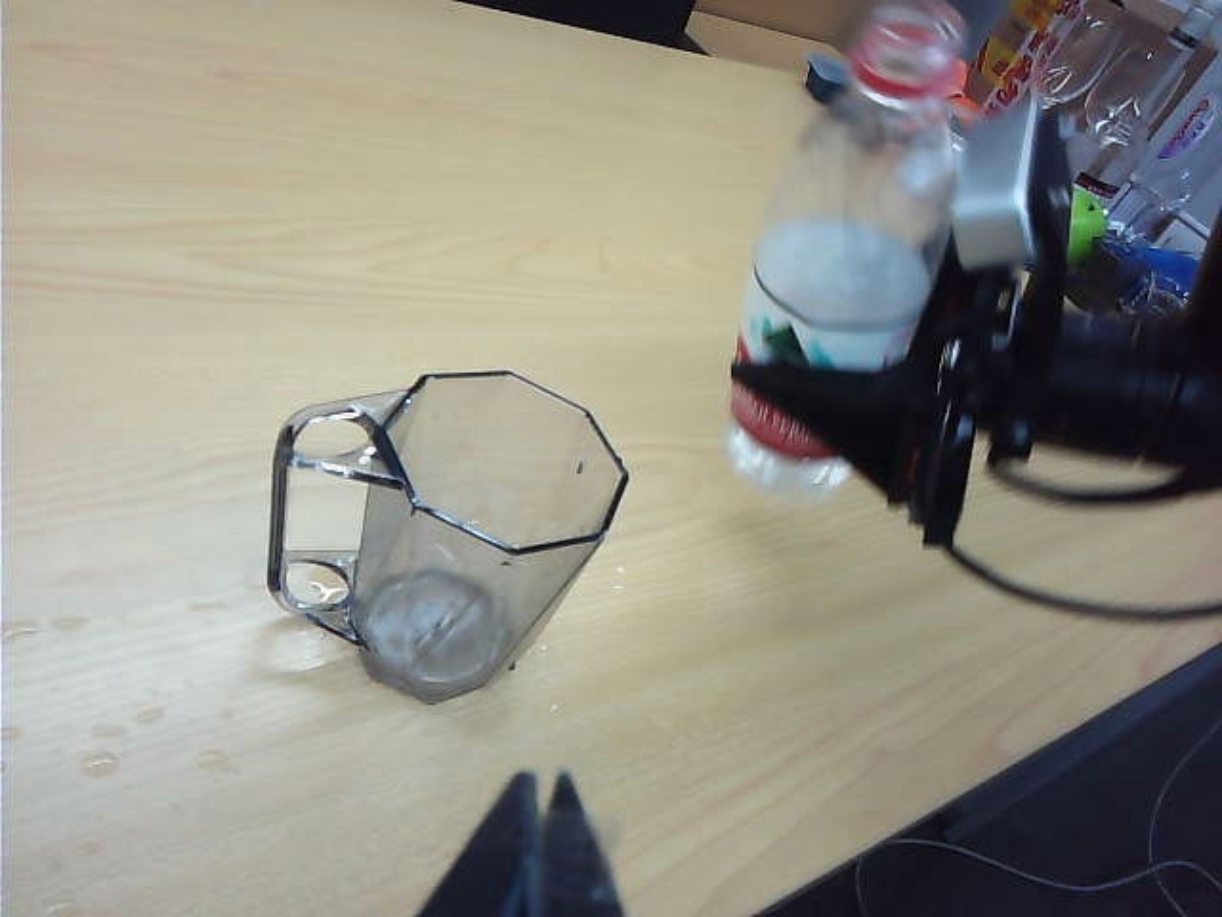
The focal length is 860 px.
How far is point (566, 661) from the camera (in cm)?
35.6
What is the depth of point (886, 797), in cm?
37.0
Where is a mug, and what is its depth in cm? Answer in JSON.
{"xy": [493, 478], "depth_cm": 32.3}
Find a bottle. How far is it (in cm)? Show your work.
Location: (1142, 77)
Edge pixels: (1105, 70), (1167, 103)
Apparent size = sqrt((1167 - 1105)**2 + (103 - 70)**2) = 70 px
Real size ~ 7.9 cm
Distance from the camera = focal length * real size / apparent size = 860 * 7.9 / 70 = 97.1 cm
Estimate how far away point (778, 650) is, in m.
0.406
